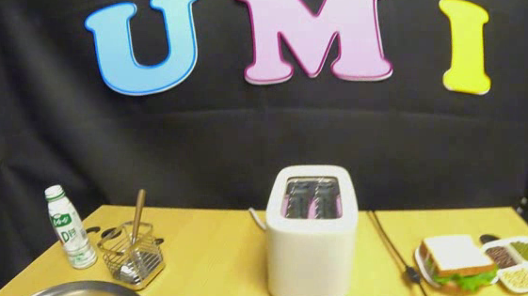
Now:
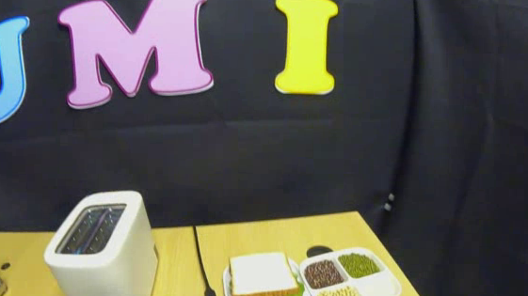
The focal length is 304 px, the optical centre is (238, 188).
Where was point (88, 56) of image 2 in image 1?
[270, 33]
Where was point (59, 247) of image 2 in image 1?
[282, 212]
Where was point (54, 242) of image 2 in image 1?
[273, 208]
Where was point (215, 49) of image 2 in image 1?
[391, 41]
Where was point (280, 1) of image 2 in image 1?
[442, 3]
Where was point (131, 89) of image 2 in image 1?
[313, 70]
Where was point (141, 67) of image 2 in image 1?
[324, 50]
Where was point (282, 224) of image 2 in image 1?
[449, 213]
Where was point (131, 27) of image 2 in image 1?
[313, 10]
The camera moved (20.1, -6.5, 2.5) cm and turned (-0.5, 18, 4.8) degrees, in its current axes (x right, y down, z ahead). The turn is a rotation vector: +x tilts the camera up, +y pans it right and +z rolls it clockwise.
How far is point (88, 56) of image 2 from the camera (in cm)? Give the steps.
Match in image 1: (270, 33)
Lens distortion: too large to triangulate
Depth ≈ 61.1 cm
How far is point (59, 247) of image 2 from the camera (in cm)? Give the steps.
Match in image 1: (282, 212)
Lens distortion: too large to triangulate
Depth ≈ 39.5 cm
